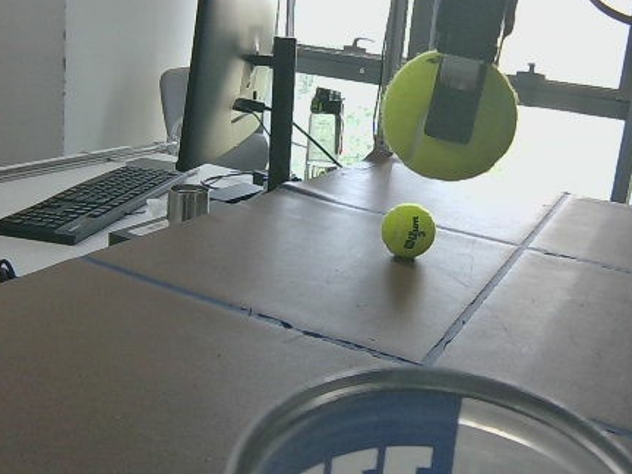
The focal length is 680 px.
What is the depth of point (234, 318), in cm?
63.5
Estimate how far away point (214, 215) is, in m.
0.927
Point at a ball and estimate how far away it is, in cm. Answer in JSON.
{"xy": [407, 228], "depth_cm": 82.2}
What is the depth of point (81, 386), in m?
0.499
